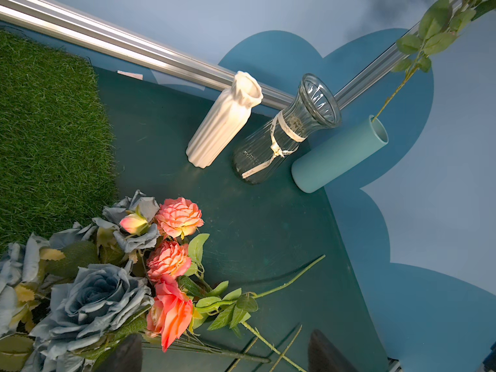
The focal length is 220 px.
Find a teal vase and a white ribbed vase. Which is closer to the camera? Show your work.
Teal vase: at (355, 143), depth ≈ 47.4 cm
White ribbed vase: at (228, 115), depth ≈ 33.2 cm
Comparison: 33.2 < 47.4
Closer to the camera: white ribbed vase
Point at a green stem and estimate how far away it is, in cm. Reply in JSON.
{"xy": [278, 288], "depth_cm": 44.3}
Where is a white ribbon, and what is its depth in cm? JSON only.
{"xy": [278, 153], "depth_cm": 40.7}
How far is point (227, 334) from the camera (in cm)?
36.7
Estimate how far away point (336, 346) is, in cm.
49.8
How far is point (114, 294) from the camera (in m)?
0.183
